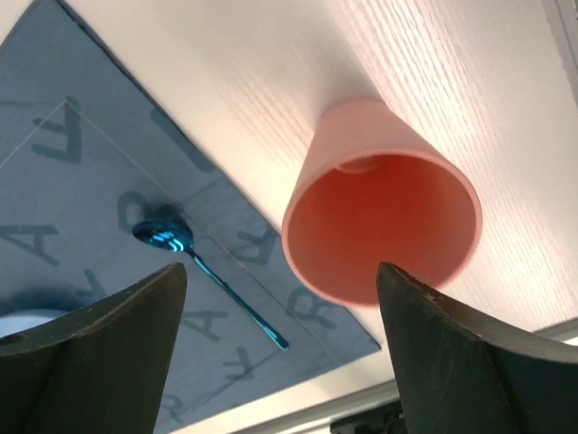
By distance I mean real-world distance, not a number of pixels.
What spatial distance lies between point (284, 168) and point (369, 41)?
10.6 centimetres

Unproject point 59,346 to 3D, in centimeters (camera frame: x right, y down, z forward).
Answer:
(-4.3, 2.4, 6.8)

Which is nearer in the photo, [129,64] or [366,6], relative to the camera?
[366,6]

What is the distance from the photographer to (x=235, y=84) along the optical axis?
256mm

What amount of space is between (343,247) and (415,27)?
0.481 feet

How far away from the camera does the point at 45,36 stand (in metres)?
0.25

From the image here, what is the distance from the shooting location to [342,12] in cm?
22.8

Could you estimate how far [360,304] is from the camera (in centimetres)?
18.1

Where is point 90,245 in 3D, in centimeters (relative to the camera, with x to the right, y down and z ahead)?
(-18.3, 2.7, 33.9)

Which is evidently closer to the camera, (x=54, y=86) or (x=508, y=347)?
(x=508, y=347)

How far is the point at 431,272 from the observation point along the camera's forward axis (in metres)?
0.18

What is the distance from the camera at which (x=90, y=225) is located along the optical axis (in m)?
0.33

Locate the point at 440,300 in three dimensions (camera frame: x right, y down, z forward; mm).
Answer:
(43, 24, 104)

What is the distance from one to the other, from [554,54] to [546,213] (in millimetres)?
123

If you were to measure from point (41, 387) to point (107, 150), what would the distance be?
26.1 cm

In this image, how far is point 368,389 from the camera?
17.16 inches

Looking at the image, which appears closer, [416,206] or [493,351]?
[493,351]

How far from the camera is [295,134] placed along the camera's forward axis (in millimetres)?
272

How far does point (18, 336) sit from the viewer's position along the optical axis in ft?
0.26

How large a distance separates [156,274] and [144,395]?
39 mm

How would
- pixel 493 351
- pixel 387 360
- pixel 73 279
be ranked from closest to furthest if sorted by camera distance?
pixel 493 351 → pixel 73 279 → pixel 387 360

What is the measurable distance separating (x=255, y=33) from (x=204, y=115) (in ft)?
0.22

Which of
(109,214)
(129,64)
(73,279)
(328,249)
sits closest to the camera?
(328,249)
